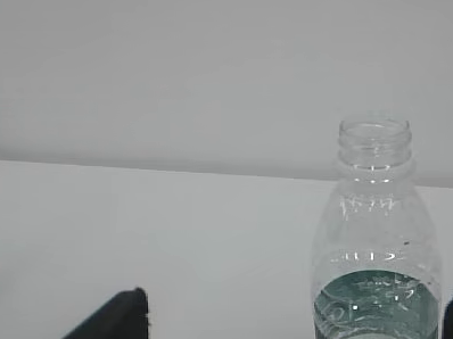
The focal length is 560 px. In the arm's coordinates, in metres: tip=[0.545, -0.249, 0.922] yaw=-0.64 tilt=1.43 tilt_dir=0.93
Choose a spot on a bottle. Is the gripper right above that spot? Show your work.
Bottle: pixel (377, 303)
Going straight down, the gripper lands: below the image
Offset right in the image ≈ 0.038 m
Offset up in the image ≈ 0.088 m
Image right, in the arm's axes = (cos(yaw), sin(yaw)) = (cos(-0.64), sin(-0.64)) = (0.802, -0.597)
Image up, in the arm's axes = (-sin(yaw), cos(yaw)) = (0.597, 0.802)
Move = offset right · image right + offset up · image up = 0.038 · (0.802, -0.597) + 0.088 · (0.597, 0.802) = (0.083, 0.048) m
Target = tip + move = (0.545, -0.249) + (0.083, 0.048) = (0.628, -0.201) m
Distance to move = √(0.083² + 0.048²) = 0.096 m
Lined up (within 0.02 m)? 0.096 ≥ 0.02, so no
